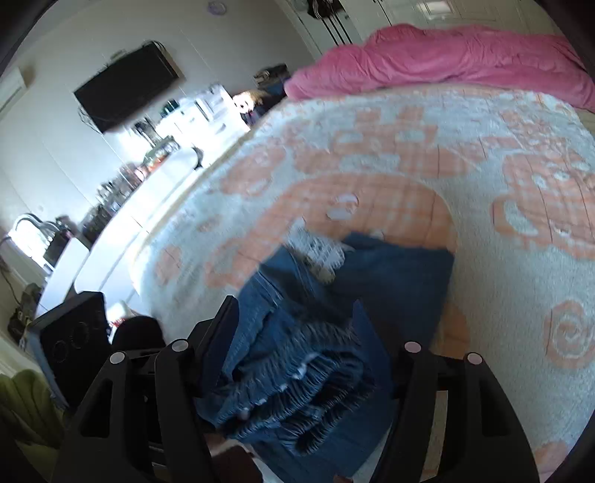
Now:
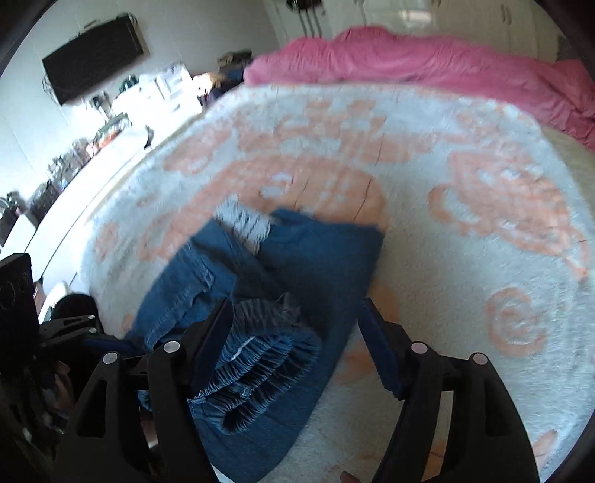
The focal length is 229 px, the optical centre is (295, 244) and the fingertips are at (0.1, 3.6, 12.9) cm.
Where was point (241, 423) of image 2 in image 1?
[312, 444]
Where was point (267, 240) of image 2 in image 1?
[342, 268]
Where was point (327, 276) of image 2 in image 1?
[401, 302]
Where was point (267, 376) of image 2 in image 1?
[340, 398]
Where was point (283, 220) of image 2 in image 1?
[356, 246]
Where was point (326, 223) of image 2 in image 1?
[397, 246]
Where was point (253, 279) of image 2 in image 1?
[322, 304]
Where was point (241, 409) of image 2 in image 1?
[313, 430]
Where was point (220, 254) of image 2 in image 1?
[290, 280]
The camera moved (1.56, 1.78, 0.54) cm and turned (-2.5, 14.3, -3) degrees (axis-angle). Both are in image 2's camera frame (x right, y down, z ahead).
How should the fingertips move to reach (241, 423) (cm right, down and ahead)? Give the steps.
Same point in image 1: (312, 444)
Lens distortion: too large to triangulate
Estimated depth ~ 11.6 cm
Right of the camera ~ -3.6 cm
Down from the camera ~ 12.2 cm
From the fingertips = (right, down, depth) - fingertips = (-3.6, 12.2, 11.6) - (0.1, 3.6, 12.9) = (-3.7, 8.6, -1.3) cm
Between the fingers? no
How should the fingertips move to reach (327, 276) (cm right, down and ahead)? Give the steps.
Same point in image 1: (401, 302)
Lens distortion: too large to triangulate
Estimated depth ~ 17.4 cm
Right of the camera = (x - centre x) * depth / focal length = (327 - 295) * 17.4 / 229 = 2.4 cm
Down from the camera = (y - centre y) * depth / focal length = (276 - 244) * 17.4 / 229 = 2.4 cm
From the fingertips = (right, down, depth) - fingertips = (2.4, 2.4, 17.4) - (0.1, 3.6, 12.9) = (2.3, -1.2, 4.5) cm
Between the fingers? no
